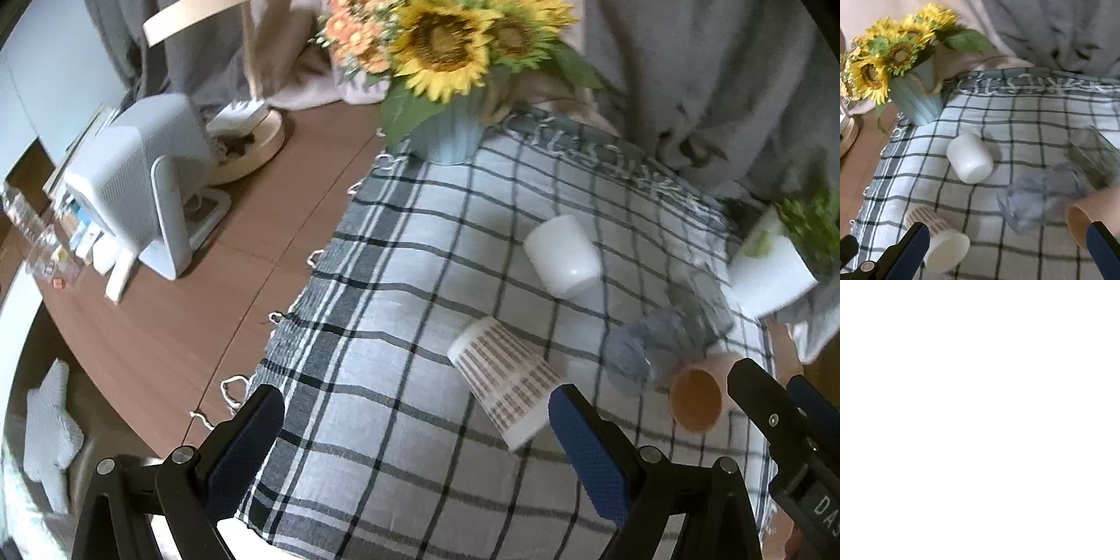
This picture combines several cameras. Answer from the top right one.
From the lens, the pinkish-tan cup located at (1104, 207) is about 23.1 centimetres away.
The estimated width of the plain white cup located at (970, 159) is 6.5 centimetres.
Taking depth into account, the black-and-white checked cloth located at (1021, 270) and the plain white cup located at (970, 159) are 18.3 centimetres apart.
The black-and-white checked cloth located at (1021, 270) has a depth from the camera of 26.0 centimetres.
The camera is separated from the plain white cup located at (970, 159) by 31.4 centimetres.
